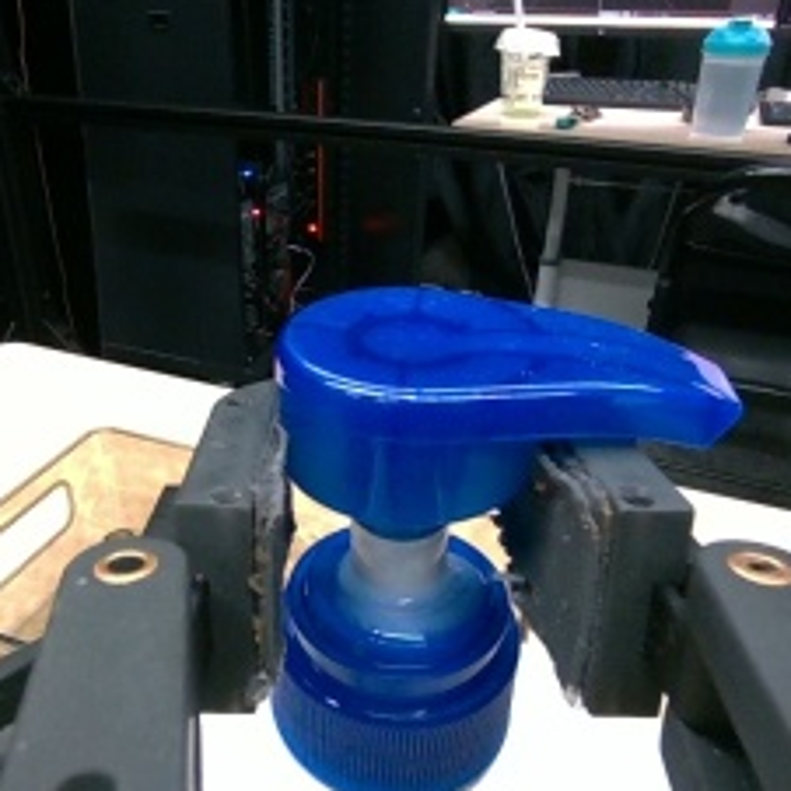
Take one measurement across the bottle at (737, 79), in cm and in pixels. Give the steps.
Physical size: about 7.8 cm
Opposite edges: (702, 73), (758, 83)
Size in pixels = sqrt((758 - 702)^2 + (83 - 73)^2) = 57 px
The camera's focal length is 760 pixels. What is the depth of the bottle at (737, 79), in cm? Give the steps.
Depth = focal length * physical size / size in pixels = 760 * 7.8 / 57 = 104.0 cm
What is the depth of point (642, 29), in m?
1.423
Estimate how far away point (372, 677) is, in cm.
8.5
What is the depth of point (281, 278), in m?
2.108
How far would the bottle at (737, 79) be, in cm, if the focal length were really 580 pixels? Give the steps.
Depth = focal length * physical size / size in pixels = 580 * 7.8 / 57 = 79.4 cm
